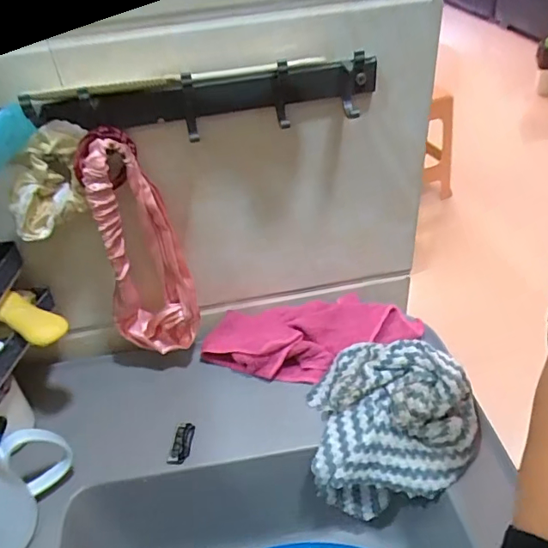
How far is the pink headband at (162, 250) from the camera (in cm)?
47.3
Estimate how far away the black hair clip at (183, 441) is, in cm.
47.2
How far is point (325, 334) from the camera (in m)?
0.52
